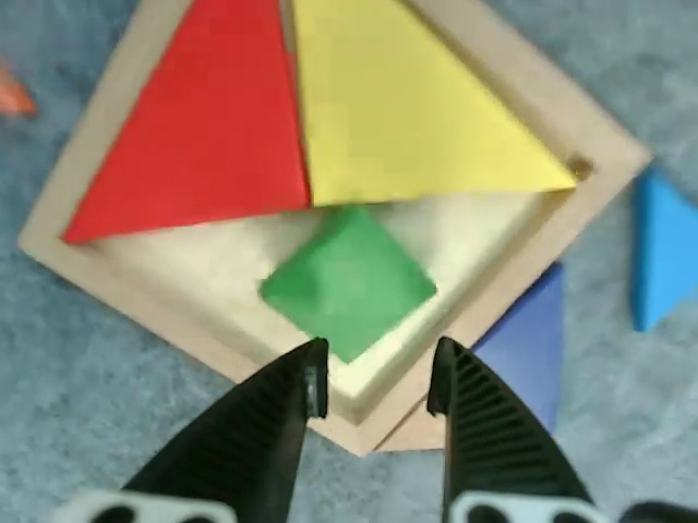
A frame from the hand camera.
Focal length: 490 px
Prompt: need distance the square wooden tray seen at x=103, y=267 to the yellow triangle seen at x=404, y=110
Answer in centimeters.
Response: 9.1 centimetres.

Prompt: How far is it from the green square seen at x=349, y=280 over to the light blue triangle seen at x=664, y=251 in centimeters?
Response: 8.6 centimetres.

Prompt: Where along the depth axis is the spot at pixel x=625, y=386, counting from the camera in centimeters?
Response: 15.8 centimetres.

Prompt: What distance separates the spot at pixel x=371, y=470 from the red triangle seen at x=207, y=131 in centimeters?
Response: 12.2 centimetres.

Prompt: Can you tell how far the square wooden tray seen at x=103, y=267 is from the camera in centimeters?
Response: 13.5 centimetres.

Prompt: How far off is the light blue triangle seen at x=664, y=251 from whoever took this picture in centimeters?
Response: 13.4 centimetres.

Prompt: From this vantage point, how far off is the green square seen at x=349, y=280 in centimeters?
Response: 13.2 centimetres.

